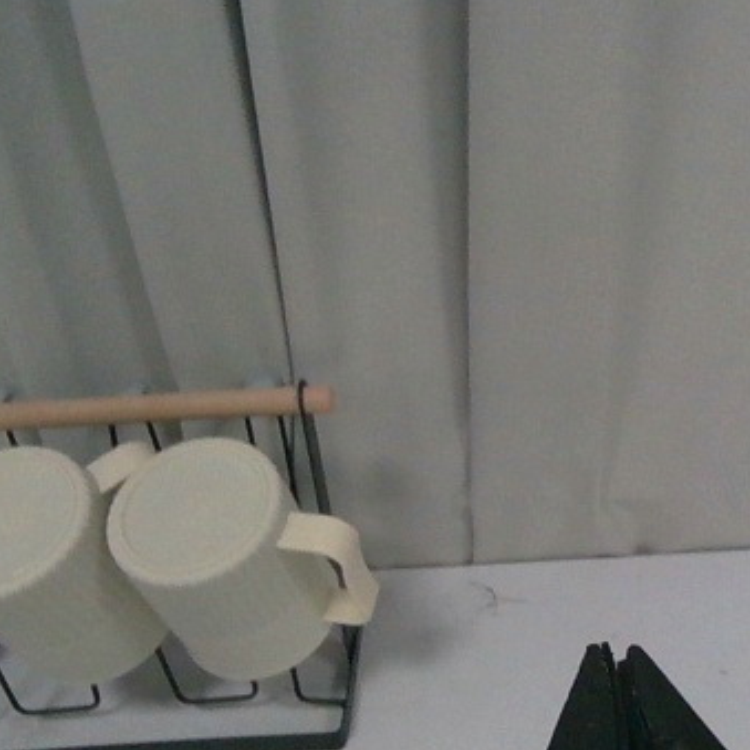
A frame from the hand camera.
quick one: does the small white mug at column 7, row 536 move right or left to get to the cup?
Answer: Right
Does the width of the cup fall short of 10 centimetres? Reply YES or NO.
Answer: YES
